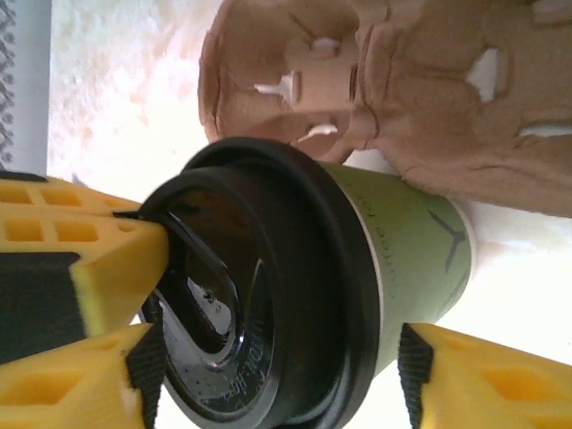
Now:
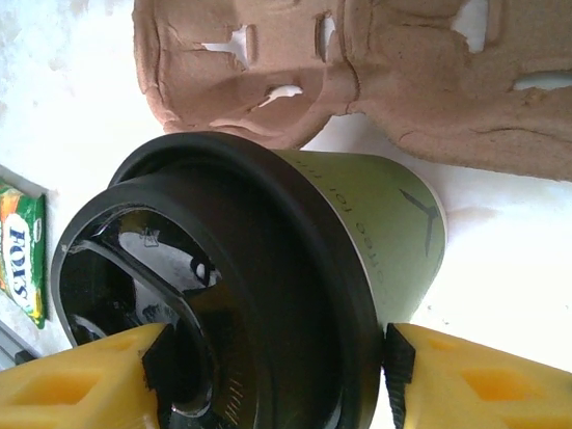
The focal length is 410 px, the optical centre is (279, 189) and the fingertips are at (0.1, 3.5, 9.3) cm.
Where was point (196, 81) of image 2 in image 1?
[248, 117]
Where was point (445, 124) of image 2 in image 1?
[445, 161]
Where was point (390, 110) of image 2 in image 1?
[400, 147]
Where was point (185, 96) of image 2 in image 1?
[237, 129]
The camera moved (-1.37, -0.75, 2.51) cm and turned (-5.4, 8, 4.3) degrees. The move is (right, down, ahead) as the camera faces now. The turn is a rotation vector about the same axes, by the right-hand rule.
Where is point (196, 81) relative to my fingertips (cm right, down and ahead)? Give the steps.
Match in image 1: (248, 117)
Lens distortion: small
Without the rotation = (248, 117) rotated by (5.4, -8, -4.3) degrees = (181, 79)
Disparity in x = 181 - 196 = -15 px
Pixels from centre = 181 - 279 = -98 px
Depth = (focal length * move right - pixels from centre * move ahead) / disparity = (410 * (-1.37) - (-98) * 2.51) / (-15) = (-561.7 - (-245.98)) / (-15) = -315.72 / (-15) = 21.0 cm
Right of the camera = (x - centre x) * depth / focal length = (196 - 279) * 21.0 / 410 = -4.3 cm
Down from the camera = (y - centre y) * depth / focal length = (81 - 189) * 21.0 / 410 = -5.5 cm
From the fingertips = (right, down, depth) - fingertips = (-4.3, -5.5, 21.0) - (0.1, 3.5, 9.3) = (-4.4, -9.0, 11.7) cm
Would the fingertips close on that exact spot? no
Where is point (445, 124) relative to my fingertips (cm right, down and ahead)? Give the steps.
Match in image 1: (445, 161)
Lens distortion: small
Without the rotation = (445, 161) rotated by (5.4, -8, -4.3) degrees = (379, 114)
Disparity in x = 379 - 445 = -66 px
Pixels from centre = 379 - 279 = 100 px
Depth = (focal length * move right - pixels from centre * move ahead) / disparity = (410 * (-1.37) - 100 * 2.51) / (-66) = (-561.7 - 251) / (-66) = -812.7 / (-66) = 12.3 cm
Right of the camera = (x - centre x) * depth / focal length = (445 - 279) * 12.3 / 410 = 5.0 cm
Down from the camera = (y - centre y) * depth / focal length = (124 - 189) * 12.3 / 410 = -1.9 cm
From the fingertips = (right, down, depth) - fingertips = (5.0, -1.9, 12.3) - (0.1, 3.5, 9.3) = (4.9, -5.4, 3.0) cm
Would the fingertips close on that exact spot? no
